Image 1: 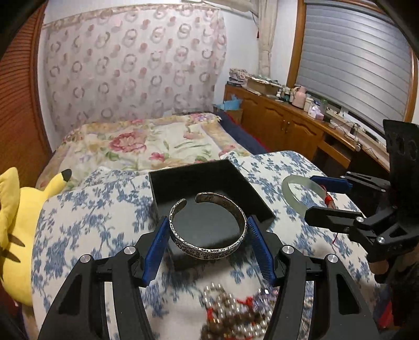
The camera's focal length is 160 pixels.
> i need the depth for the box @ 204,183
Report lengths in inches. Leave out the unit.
10
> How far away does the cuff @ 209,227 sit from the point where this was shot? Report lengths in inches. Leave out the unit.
8
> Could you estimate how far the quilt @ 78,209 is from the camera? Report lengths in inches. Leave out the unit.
8
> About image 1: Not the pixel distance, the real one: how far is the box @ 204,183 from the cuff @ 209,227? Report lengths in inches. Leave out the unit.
3
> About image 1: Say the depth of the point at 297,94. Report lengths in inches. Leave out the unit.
52
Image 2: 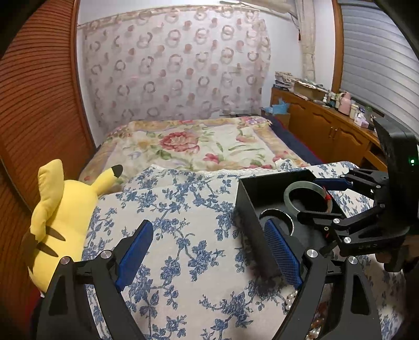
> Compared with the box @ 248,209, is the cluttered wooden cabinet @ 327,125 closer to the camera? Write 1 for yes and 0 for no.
0
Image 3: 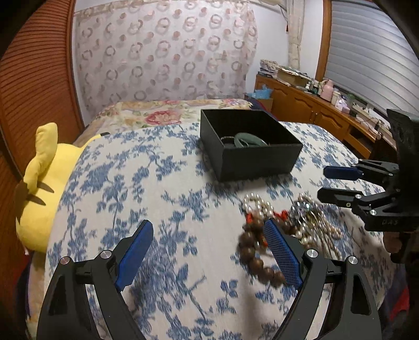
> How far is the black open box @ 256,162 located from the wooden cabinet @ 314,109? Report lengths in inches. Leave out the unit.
60
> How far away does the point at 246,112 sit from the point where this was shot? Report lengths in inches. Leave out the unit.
11
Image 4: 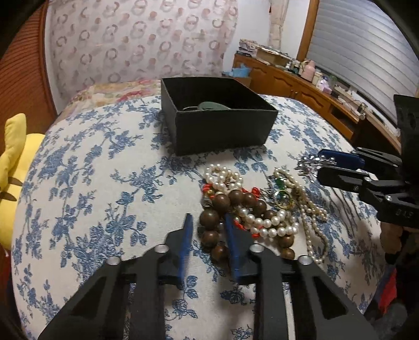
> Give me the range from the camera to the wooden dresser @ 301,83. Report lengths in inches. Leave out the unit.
44
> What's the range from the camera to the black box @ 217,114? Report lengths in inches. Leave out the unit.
6
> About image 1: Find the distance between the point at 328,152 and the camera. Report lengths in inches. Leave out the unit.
40
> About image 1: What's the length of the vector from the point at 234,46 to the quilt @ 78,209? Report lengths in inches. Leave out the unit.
95
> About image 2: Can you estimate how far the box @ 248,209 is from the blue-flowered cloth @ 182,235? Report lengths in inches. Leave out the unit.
4
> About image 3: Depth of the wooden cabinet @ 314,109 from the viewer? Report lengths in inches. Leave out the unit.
47
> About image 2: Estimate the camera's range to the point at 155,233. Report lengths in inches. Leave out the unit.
8
